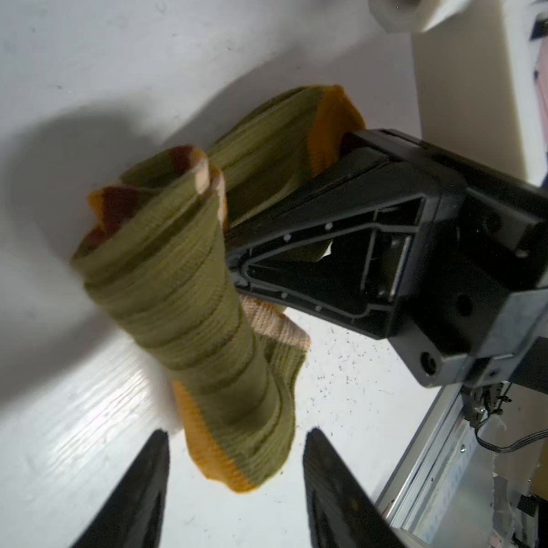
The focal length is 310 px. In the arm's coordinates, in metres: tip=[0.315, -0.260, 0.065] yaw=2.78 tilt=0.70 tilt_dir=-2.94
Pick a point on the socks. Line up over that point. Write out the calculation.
Socks: pixel (193, 303)
Spot straight below the gripper: (196, 409)
Offset right in the image ≈ -0.008 m
Offset up in the image ≈ 0.041 m
Image right, in the arm's axes = (cos(yaw), sin(yaw)) = (cos(2.78), sin(2.78)) = (-0.935, 0.354)
Image up, in the arm's axes = (-sin(yaw), cos(yaw)) = (-0.354, -0.935)
Move = offset right × image right + offset up × image up = -0.008 × (-0.935, 0.354) + 0.041 × (-0.354, -0.935) = (-0.007, -0.041) m
New position = tip + move = (0.315, -0.260) + (-0.007, -0.041) = (0.308, -0.301) m
Distance to move = √((-0.007)² + (-0.041)²) = 0.042 m
Lined up to begin with (within 0.02 m)? 0.042 ≥ 0.02, so no
